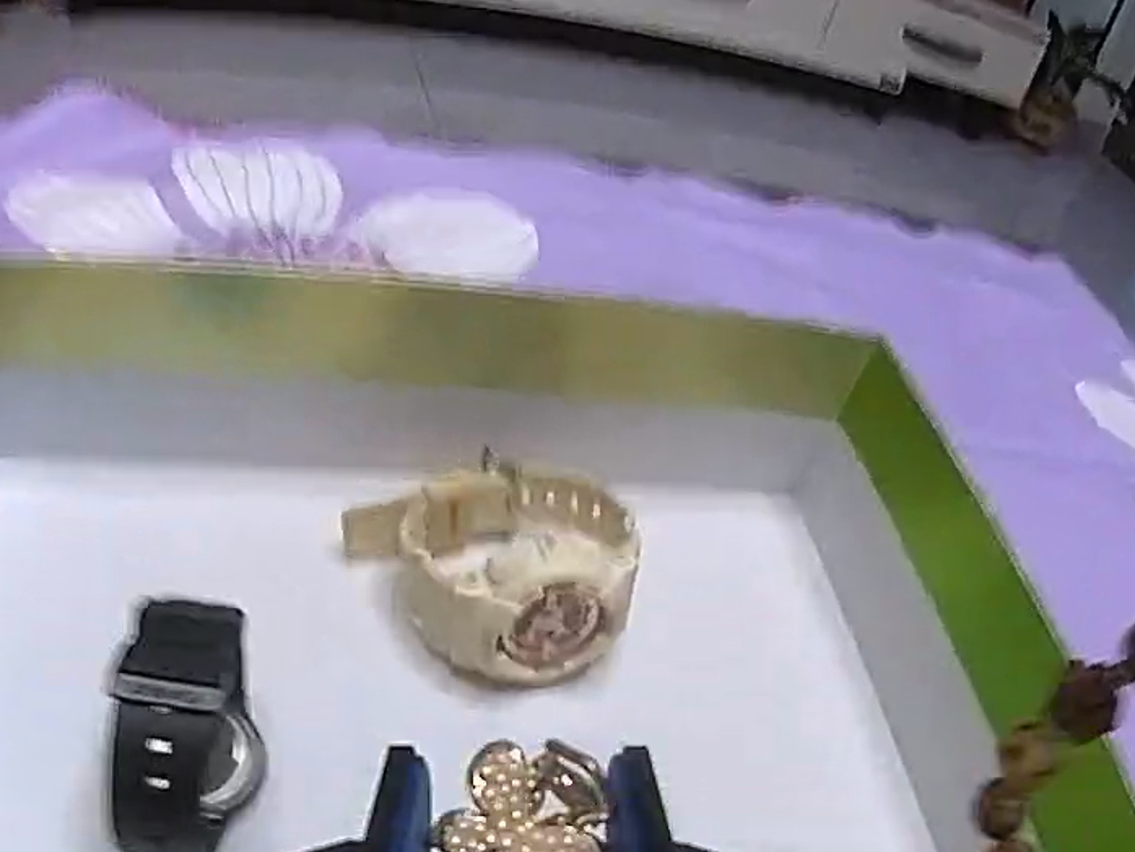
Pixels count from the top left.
With the black watch near (182, 747) as the reference, is the cream watch near (521, 574) to its left or right in the image? -> Right.
Given that the gold flower brooch near (527, 836) won't move, must the black watch near (182, 747) go left or right to reach it? -> Right.
i need to know: does the cream watch near (521, 574) go farther from the camera or closer to the camera when it's moved to the gold flower brooch near (527, 836)? -> Closer.
The gold flower brooch near (527, 836) doesn't move. Which direction in the frame, up or down, does the cream watch near (521, 574) have to travel to reach it? -> Down.
Is the cream watch near (521, 574) too wide to fit between gripper fingers that open to 1.9 inches? Reply YES or NO. -> YES.
Vertically in the image, from the cream watch near (521, 574) to the black watch near (182, 747): up or down? -> Down.
